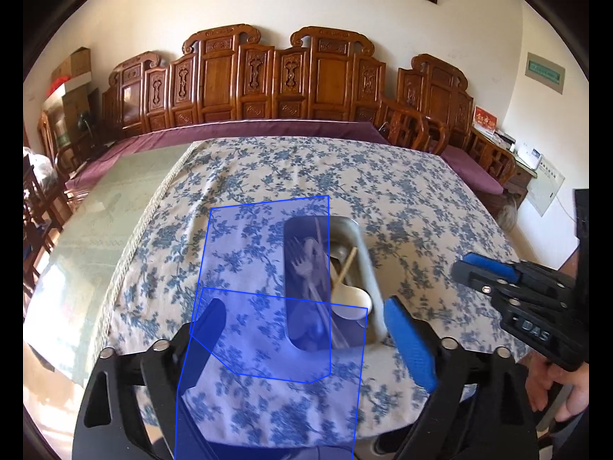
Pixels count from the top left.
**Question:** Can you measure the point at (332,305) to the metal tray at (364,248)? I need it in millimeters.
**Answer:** The 3D distance between the point at (332,305) and the metal tray at (364,248) comes to 96 millimeters.

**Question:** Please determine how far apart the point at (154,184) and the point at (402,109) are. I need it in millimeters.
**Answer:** Measured point to point, the point at (154,184) and the point at (402,109) are 1124 millimeters apart.

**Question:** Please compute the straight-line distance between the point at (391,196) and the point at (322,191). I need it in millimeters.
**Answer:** Taking depth into account, the point at (391,196) and the point at (322,191) are 175 millimeters apart.

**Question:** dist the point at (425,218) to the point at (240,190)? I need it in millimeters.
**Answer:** The segment joining the point at (425,218) and the point at (240,190) has a length of 437 millimeters.

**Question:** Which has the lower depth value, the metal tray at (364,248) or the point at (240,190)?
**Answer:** Of the point at (240,190) and the metal tray at (364,248), the one nearer the lens is the metal tray at (364,248).

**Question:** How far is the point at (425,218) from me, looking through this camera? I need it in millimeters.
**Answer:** Measured from the camera, the point at (425,218) is 458 millimeters away.

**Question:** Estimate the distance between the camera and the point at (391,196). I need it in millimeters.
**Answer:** The estimated depth of the point at (391,196) from the camera is 501 millimeters.

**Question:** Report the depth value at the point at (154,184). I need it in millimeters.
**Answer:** The z-distance from the camera to the point at (154,184) is 478 millimeters.

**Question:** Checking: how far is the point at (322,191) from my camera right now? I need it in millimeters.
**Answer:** The distance from the camera to the point at (322,191) is 483 millimeters.

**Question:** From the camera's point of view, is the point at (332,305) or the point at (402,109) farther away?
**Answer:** Between the point at (332,305) and the point at (402,109), the one that lies farther from the camera is the point at (402,109).

